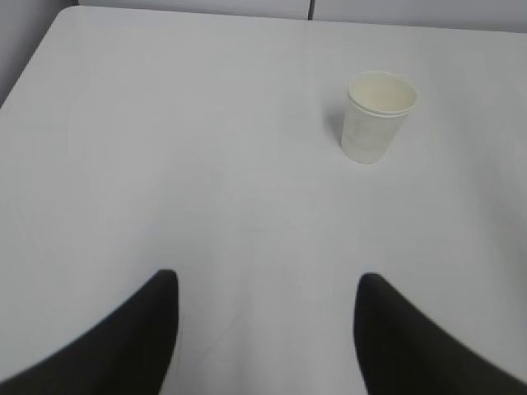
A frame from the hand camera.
the cup width (centimetres): 6.0
estimated depth of the cup (centimetres): 45.5
